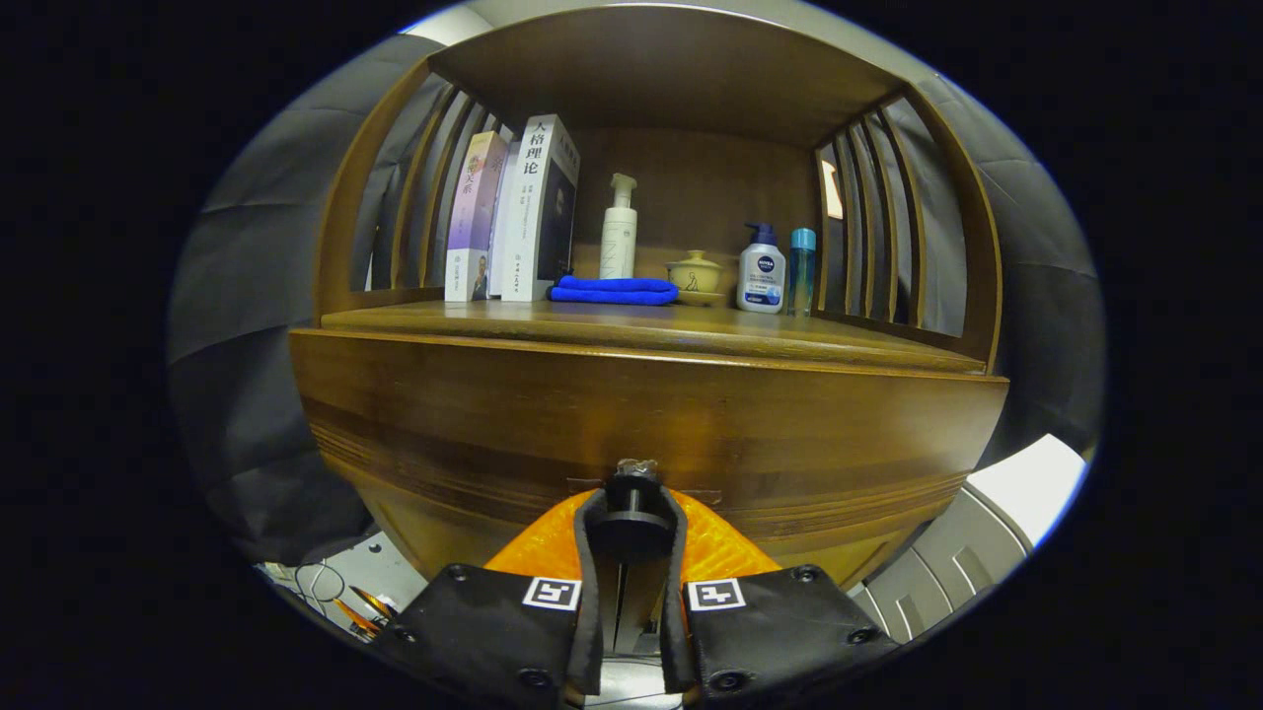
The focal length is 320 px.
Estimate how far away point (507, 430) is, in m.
0.169
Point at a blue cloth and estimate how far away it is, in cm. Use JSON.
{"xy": [633, 292], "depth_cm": 33.4}
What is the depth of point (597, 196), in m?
0.448
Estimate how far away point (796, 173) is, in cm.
41.1
